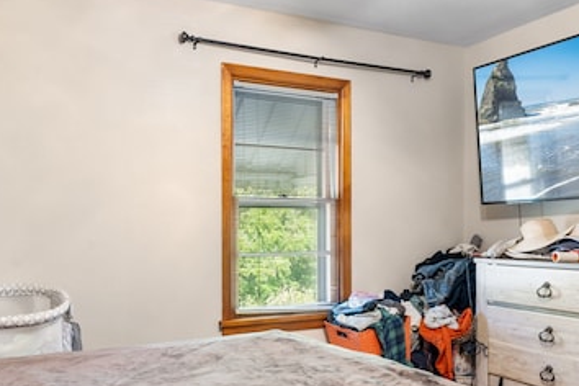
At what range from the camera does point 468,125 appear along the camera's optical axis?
4.03 m

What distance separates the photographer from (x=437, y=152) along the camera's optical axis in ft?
12.8

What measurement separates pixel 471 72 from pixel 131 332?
3.16m

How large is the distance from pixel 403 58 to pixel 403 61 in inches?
1.0

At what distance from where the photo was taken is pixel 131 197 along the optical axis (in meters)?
2.67

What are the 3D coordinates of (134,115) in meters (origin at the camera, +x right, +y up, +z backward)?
(-0.88, 0.44, -2.72)

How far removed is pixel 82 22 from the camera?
262cm

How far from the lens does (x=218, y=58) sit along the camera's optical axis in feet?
9.88

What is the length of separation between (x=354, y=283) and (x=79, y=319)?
1826 millimetres

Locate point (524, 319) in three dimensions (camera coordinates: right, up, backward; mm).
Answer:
(1288, -717, -2878)

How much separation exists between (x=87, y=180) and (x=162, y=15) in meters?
1.06

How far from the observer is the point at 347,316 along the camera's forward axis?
3.11 meters

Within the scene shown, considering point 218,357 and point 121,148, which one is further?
point 121,148

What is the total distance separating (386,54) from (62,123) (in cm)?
229

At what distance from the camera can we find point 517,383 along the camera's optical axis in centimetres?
288

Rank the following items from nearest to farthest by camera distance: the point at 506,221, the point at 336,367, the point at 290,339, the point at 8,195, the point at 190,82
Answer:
the point at 336,367, the point at 290,339, the point at 8,195, the point at 190,82, the point at 506,221

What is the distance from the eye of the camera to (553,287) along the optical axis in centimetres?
276

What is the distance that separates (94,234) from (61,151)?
0.48 meters

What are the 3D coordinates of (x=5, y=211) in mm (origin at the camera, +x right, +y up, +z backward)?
(-1451, -93, -2336)

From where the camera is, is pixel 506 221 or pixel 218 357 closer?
pixel 218 357

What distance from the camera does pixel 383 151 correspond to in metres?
3.64

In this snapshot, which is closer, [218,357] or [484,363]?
[218,357]

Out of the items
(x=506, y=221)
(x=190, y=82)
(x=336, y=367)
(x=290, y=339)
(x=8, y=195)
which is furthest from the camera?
(x=506, y=221)
